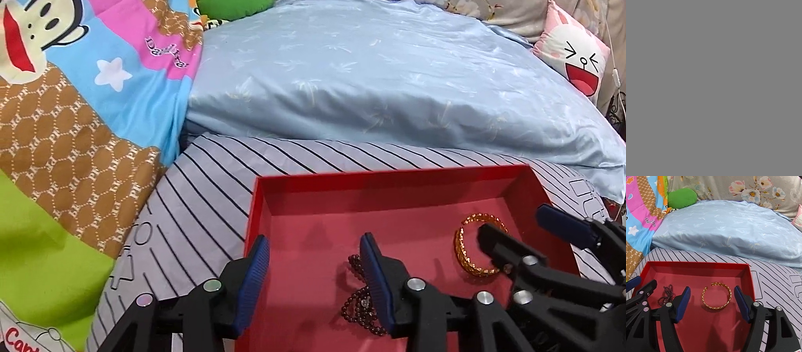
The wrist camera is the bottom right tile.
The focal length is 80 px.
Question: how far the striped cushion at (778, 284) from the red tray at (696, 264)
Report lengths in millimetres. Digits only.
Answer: 212

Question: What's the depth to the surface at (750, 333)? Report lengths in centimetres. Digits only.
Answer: 3.9

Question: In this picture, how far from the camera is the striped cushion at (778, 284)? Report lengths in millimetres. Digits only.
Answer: 169

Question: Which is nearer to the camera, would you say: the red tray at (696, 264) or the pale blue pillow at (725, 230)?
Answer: red tray

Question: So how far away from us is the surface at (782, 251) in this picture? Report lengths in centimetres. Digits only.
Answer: 22.8

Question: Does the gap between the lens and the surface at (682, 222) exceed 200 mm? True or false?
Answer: true

